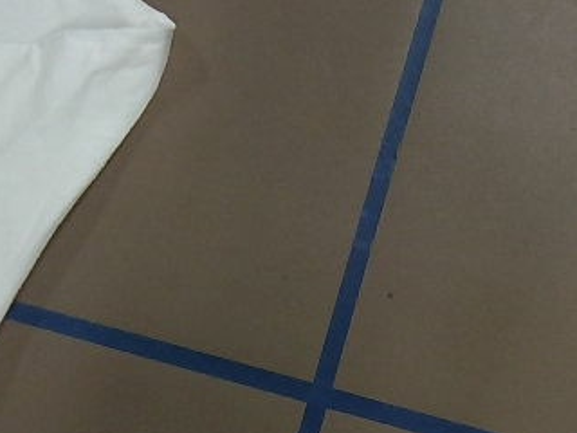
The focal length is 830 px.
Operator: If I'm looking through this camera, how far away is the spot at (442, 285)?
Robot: I'd estimate 416 mm.
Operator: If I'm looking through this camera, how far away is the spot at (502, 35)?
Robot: I'd estimate 441 mm.
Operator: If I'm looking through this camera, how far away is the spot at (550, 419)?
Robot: I'd estimate 397 mm.
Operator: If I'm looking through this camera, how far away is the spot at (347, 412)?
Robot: I'd estimate 408 mm.
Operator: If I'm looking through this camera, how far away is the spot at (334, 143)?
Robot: I'd estimate 438 mm.
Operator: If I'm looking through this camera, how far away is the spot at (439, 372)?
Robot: I'd estimate 408 mm.
